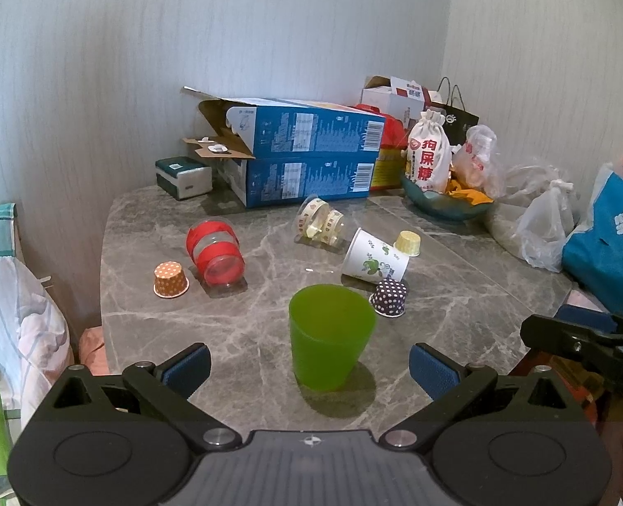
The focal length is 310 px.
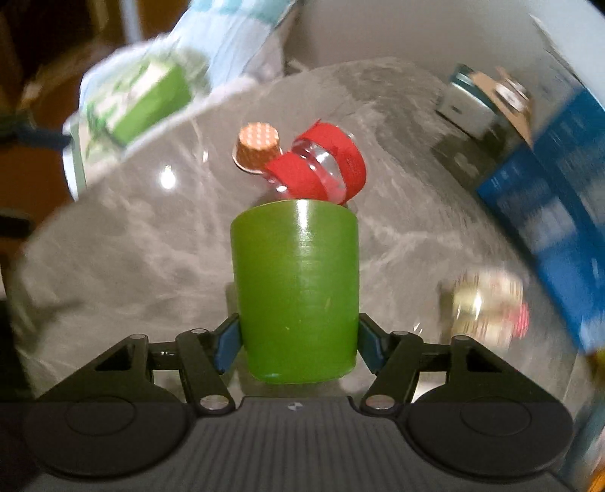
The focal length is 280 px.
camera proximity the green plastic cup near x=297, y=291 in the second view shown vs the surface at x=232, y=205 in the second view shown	the green plastic cup near x=297, y=291 in the second view shown
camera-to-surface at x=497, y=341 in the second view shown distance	183 mm
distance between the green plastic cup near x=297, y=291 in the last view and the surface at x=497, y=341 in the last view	187 mm
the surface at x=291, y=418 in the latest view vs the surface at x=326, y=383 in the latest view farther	the surface at x=326, y=383 in the latest view
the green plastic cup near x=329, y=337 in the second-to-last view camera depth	229 mm
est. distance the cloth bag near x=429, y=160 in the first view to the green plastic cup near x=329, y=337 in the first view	509 mm
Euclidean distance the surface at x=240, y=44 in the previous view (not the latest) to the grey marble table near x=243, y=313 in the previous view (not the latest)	643 mm
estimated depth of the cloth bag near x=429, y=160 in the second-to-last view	598 mm
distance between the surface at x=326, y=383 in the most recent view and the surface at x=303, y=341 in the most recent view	101 mm
